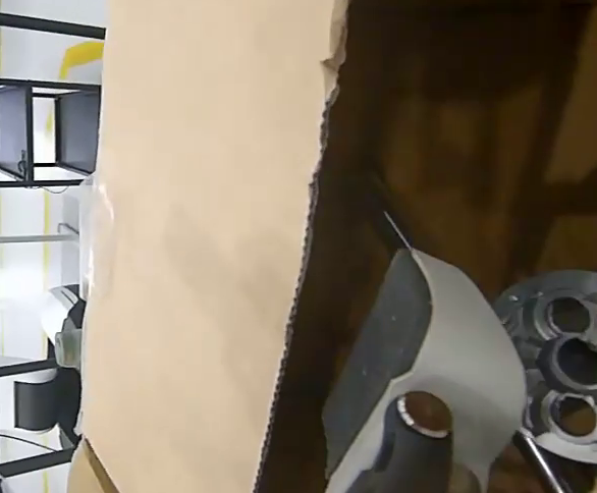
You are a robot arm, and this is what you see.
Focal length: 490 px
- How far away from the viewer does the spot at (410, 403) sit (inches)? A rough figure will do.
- Approx. 3 inches.
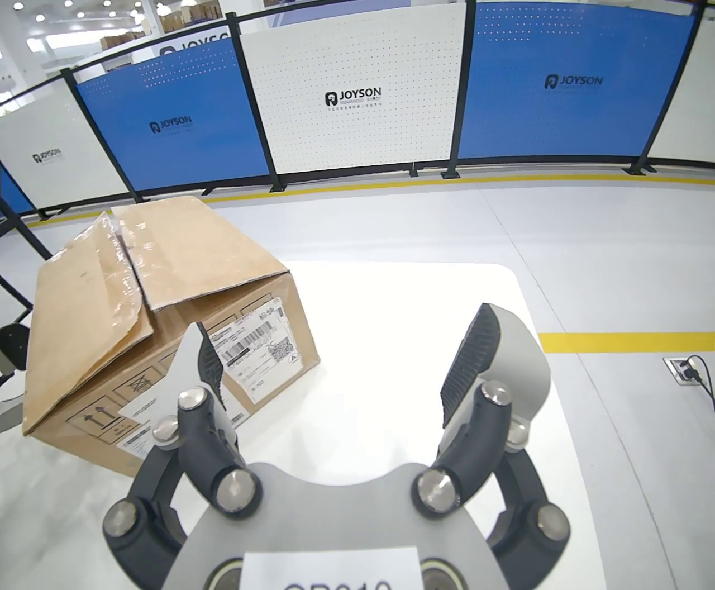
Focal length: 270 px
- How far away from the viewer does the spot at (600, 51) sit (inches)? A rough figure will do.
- Approx. 59 inches.
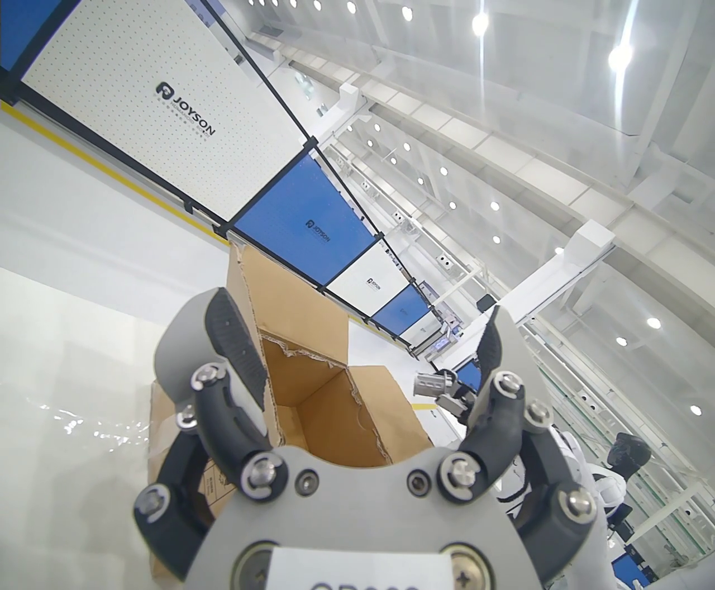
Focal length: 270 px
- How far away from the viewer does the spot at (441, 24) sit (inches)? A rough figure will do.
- Approx. 223 inches.
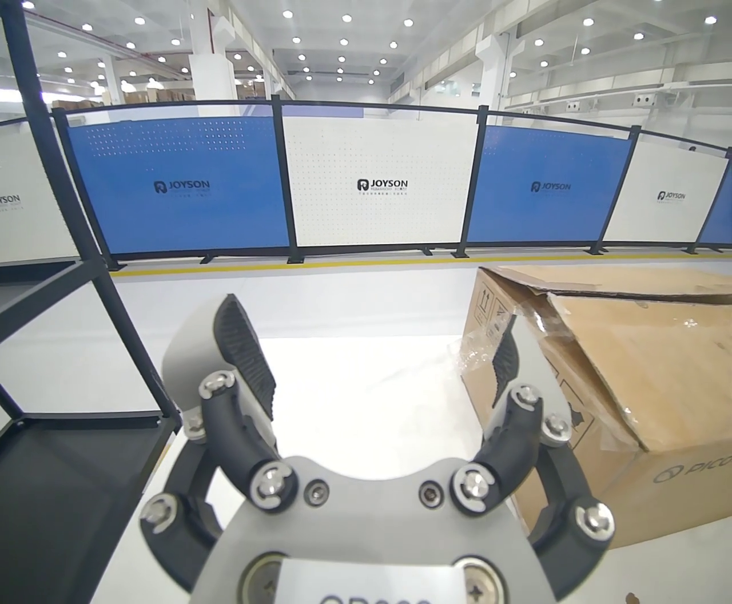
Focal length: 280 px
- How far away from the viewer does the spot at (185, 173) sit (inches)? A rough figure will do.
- Approx. 75 inches.
